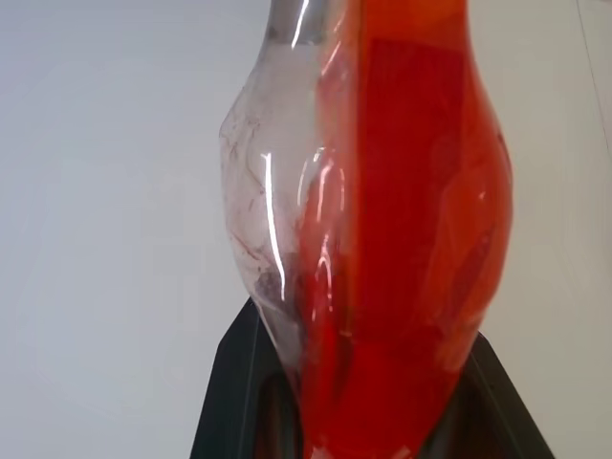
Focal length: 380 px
1. How far does the camera sit from the spot at (274,389)? Use m. Round it. Leave out the unit.
0.06
2. For this image, determine the depth of the spot at (201,431). Use m. Round it. Leave out the unit.
0.05
3. What depth does the camera see the spot at (520,434) at? Use m. Round it. Leave out the unit.
0.06
4. How far is the spot at (520,413) from where the picture was taken? Use m. Round it. Leave out the unit.
0.06
5. How much distance separates the camera from the spot at (475,388)? Use m. Round it. Leave out the unit.
0.06
6. From where this photo was taken, how far away is the spot at (433,422)? Use m. Round it. Leave out the unit.
0.07
